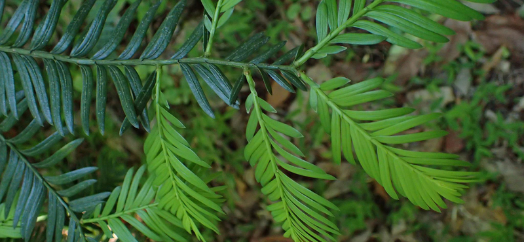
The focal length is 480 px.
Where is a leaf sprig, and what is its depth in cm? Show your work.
Pixel: (380, 142)
Edges: (300, 74), (462, 201)
Span in the image = sqrt((462 - 300)**2 + (201 - 74)**2) = 206 px
Real span ~ 7.5 cm
Distance = focal length * real span / span in the image = 480 * 7.5 / 206 = 17.5 cm
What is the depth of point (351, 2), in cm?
17.8
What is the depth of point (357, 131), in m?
0.178
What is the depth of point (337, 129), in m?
0.181
